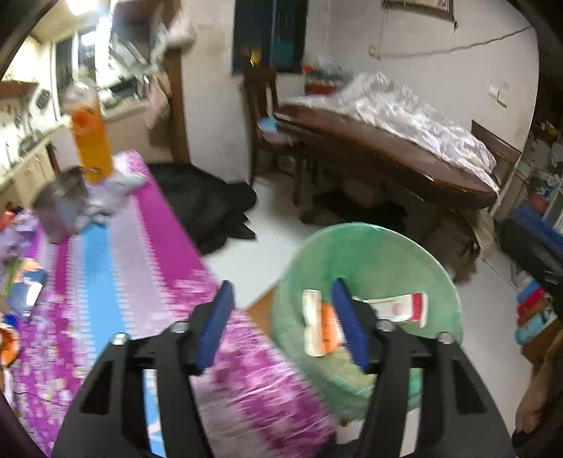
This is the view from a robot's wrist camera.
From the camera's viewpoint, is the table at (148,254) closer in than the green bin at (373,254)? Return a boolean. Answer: true
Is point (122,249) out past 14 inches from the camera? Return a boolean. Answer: false
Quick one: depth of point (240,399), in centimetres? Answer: 14
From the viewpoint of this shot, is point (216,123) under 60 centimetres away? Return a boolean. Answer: false
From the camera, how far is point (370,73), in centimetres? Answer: 125
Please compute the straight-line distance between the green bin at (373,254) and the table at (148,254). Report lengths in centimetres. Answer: 34
